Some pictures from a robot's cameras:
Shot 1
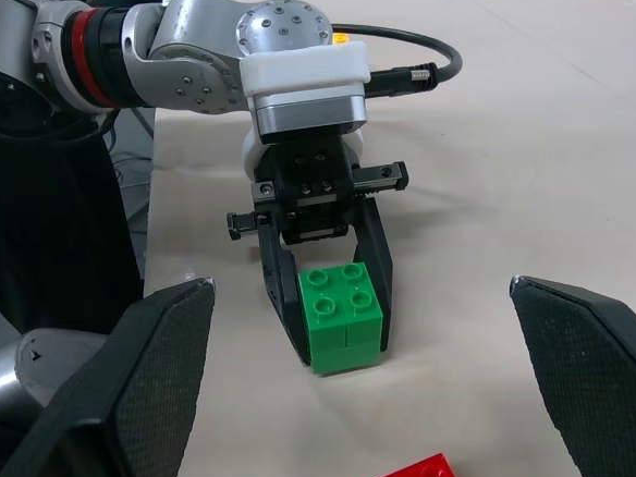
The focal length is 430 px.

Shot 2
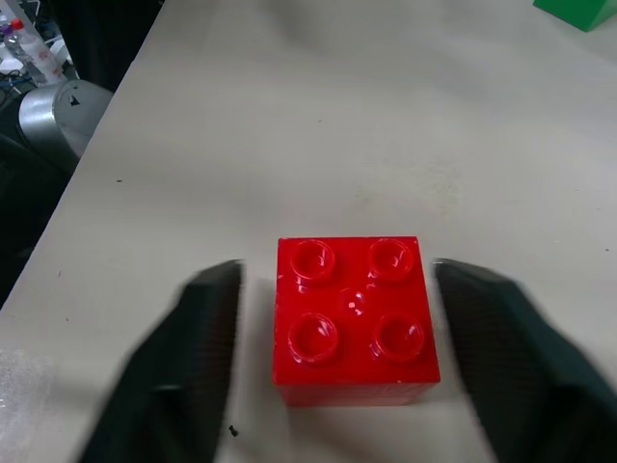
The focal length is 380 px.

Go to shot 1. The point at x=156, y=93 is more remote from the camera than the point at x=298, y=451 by 7.7 cm.
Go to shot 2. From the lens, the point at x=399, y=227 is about 12.3 cm away.
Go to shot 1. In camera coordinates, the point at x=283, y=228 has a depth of 21.9 cm.
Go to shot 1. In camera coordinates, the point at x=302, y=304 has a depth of 18.9 cm.
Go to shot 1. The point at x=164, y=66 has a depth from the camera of 23.3 cm.
